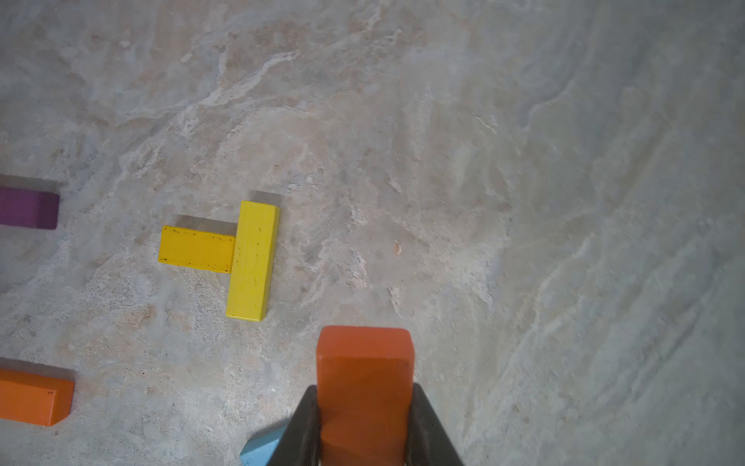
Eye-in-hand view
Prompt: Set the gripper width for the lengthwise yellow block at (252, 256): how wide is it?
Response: 0.032 meters.

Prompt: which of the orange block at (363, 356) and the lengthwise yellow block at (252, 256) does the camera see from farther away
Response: The lengthwise yellow block.

